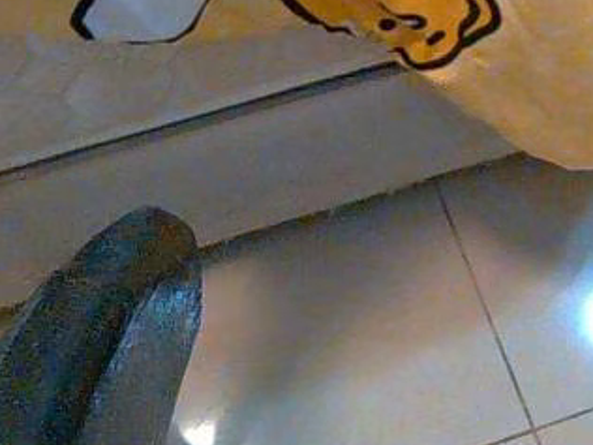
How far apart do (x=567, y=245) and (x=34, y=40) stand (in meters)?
0.552

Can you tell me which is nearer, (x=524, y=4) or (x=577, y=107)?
(x=524, y=4)

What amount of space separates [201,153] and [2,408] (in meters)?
0.509

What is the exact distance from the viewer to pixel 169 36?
383 millimetres

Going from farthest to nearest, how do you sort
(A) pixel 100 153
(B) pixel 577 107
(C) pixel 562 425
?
(C) pixel 562 425 > (A) pixel 100 153 > (B) pixel 577 107

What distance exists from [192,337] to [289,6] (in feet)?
1.044

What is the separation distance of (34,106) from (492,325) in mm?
471

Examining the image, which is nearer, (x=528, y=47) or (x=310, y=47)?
(x=528, y=47)

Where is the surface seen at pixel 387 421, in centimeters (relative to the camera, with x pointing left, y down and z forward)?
(-8.4, 18.2, 71.0)

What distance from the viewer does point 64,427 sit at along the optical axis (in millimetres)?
65

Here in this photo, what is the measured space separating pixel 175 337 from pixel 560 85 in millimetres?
348

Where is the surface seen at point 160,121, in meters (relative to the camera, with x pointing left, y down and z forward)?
(0.090, -0.067, 0.510)

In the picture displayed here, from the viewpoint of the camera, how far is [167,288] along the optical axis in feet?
0.292

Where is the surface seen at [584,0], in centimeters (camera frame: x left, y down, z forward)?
(-13.2, -10.2, 33.7)

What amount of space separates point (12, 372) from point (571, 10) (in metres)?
0.332

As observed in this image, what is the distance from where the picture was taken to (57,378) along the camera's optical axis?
68mm

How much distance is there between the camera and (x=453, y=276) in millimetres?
748

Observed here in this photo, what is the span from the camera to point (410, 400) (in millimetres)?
715

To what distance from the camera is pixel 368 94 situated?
1.817ft

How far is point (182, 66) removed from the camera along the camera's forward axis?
1.495 ft

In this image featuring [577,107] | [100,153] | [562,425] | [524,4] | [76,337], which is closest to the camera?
[76,337]

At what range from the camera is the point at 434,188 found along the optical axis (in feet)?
2.549

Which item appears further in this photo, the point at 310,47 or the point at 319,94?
the point at 319,94
